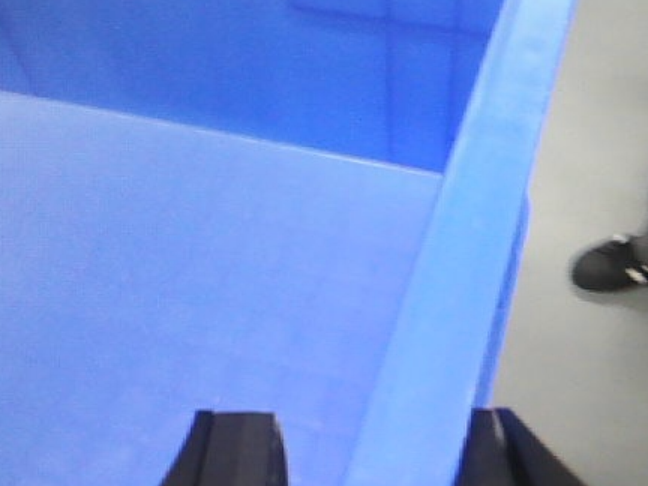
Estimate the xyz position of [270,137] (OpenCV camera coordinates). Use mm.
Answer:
(-24, -48, 341)

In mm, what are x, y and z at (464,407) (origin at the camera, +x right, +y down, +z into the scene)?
(18, 21, 93)

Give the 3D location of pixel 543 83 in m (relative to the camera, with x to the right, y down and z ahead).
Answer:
(0.044, -0.032, 0.147)

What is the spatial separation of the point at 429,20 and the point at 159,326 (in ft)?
0.512

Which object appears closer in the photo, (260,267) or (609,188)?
(260,267)

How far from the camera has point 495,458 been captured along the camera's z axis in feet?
0.319

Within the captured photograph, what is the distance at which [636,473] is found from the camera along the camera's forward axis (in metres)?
1.084

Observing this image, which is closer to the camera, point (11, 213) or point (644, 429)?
point (11, 213)

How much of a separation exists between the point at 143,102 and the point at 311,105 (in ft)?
0.352

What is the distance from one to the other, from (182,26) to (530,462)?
0.292 m

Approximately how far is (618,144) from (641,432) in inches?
23.89

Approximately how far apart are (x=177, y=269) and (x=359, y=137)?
9.6 cm

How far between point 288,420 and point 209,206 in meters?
0.104

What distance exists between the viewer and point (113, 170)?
0.356m

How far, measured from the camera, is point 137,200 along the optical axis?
1.110 feet

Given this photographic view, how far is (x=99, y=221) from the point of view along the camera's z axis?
0.335 metres

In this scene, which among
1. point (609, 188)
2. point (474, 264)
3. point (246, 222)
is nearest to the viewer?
point (474, 264)

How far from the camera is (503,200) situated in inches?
4.56

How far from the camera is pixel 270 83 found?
32.5 centimetres

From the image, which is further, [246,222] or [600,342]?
[600,342]

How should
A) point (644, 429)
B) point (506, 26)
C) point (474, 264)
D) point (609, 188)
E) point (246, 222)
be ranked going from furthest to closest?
point (609, 188) → point (644, 429) → point (246, 222) → point (506, 26) → point (474, 264)

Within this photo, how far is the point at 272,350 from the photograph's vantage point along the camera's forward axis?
0.952ft

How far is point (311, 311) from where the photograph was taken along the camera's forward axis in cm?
31.2
